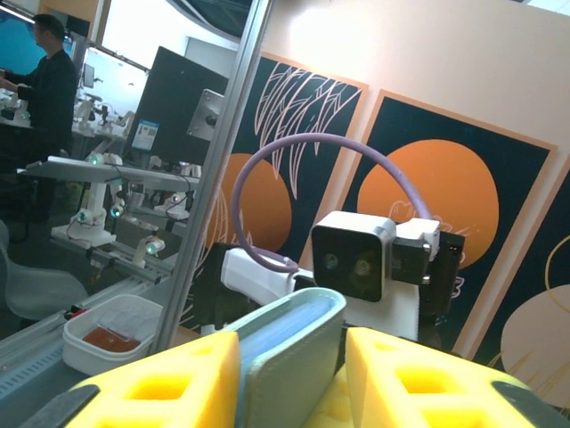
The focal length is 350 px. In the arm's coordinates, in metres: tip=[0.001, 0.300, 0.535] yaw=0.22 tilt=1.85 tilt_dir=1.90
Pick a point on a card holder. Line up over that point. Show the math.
Card holder: at (289, 361)
Going straight down, the gripper lands at: (273, 394)
Gap right in the image ≈ 0.003 m
Gap up in the image ≈ 0.015 m
Image right, in the arm's axes = (cos(yaw), sin(yaw)) = (cos(0.22), sin(0.22)) = (0.976, 0.218)
Image up, in the arm's axes = (-sin(yaw), cos(yaw)) = (-0.218, 0.976)
Move = gap right · image right + gap up · image up = 0.003 · (0.976, 0.218) + 0.015 · (-0.218, 0.976) = (0.000, 0.015) m
Goal = tip + move = (0.001, 0.300) + (0.000, 0.015) = (0.001, 0.315) m
Distance to move = √(0.000² + 0.015²) = 0.015 m
Lined up before the move (within 0.02 m)? 0.015 < 0.02, so yes
